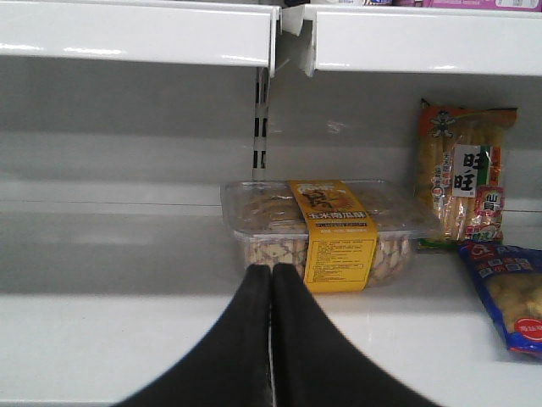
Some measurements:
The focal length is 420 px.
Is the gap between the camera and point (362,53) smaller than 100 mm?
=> Nope.
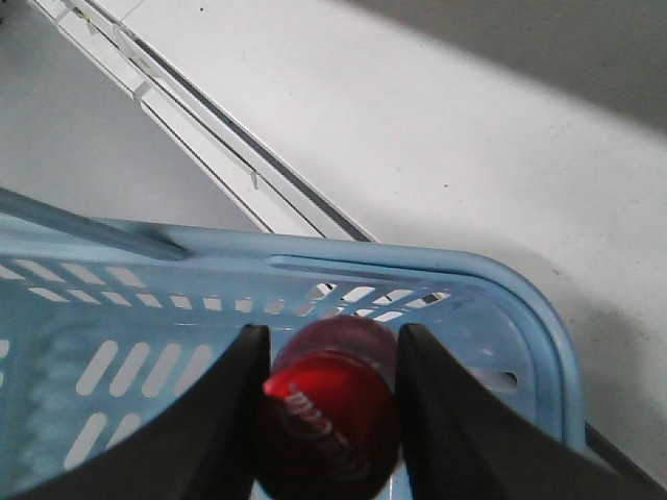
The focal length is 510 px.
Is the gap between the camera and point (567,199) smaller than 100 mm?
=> Nope.
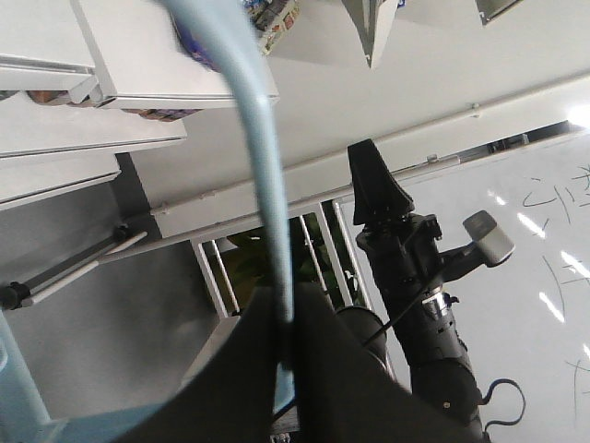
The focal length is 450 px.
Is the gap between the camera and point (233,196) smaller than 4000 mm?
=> Yep.
